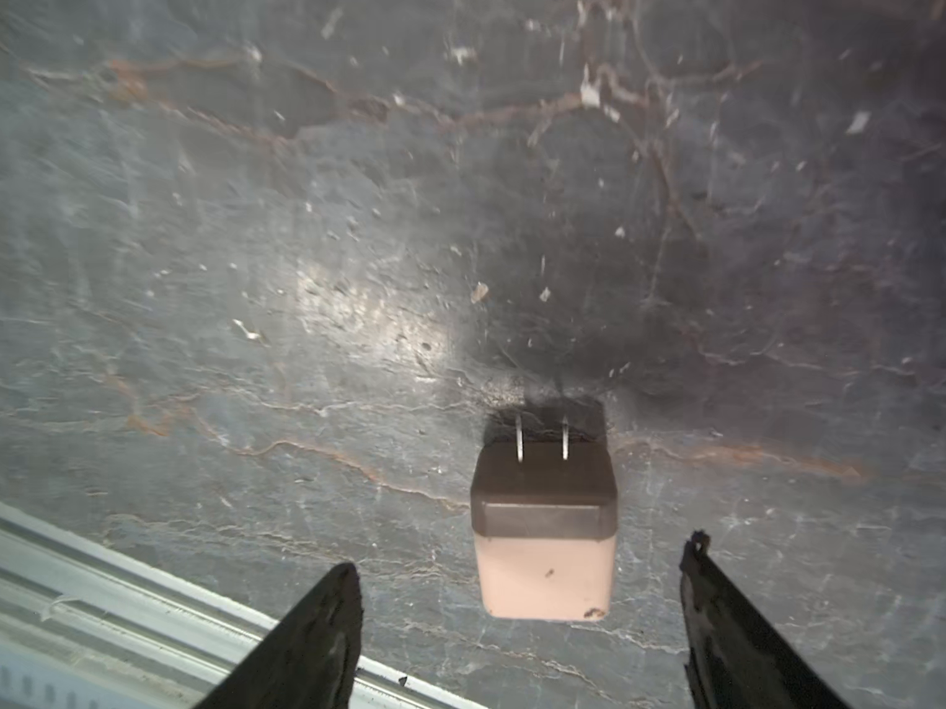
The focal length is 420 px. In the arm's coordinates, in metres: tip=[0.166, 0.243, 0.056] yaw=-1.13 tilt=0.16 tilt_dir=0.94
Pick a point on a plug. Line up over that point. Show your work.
Plug: pixel (543, 548)
Going straight down, the gripper lands at: (524, 529)
Gap right in the picture ≈ 0.005 m
Gap up in the picture ≈ -0.006 m
Picture right, in the arm's axes = (cos(yaw), sin(yaw)) = (cos(-1.13), sin(-1.13)) = (0.427, -0.904)
Picture up, in the arm's axes = (-sin(yaw), cos(yaw)) = (0.904, 0.427)
Move = gap right × picture right + gap up × picture up = 0.005 × (0.427, -0.904) + (-0.006) × (0.904, 0.427) = (-0.003, -0.007) m
New position = tip + move = (0.166, 0.243) + (-0.003, -0.007) = (0.163, 0.236) m
Length of the move = √((-0.003)² + (-0.007)²) = 0.008 m
Already lined up (within 0.02 m)? 0.008 < 0.02, so yes
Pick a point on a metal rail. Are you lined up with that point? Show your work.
Metal rail: pixel (58, 610)
Going straight down, the gripper lands at: (524, 529)
Gap right in the picture ≈ -0.209 m
Gap up in the picture ≈ -0.078 m
Picture right, in the arm's axes = (cos(yaw), sin(yaw)) = (cos(-1.13), sin(-1.13)) = (0.427, -0.904)
Picture up, in the arm's axes = (-sin(yaw), cos(yaw)) = (0.904, 0.427)
Move = gap right × picture right + gap up × picture up = -0.209 × (0.427, -0.904) + (-0.078) × (0.904, 0.427) = (-0.160, 0.156) m
New position = tip + move = (0.166, 0.243) + (-0.160, 0.156) = (0.006, 0.399) m
Length of the move = √((-0.160)² + 0.156²) = 0.223 m
Lined up (within 0.02 m)? 0.223 ≥ 0.02, so no
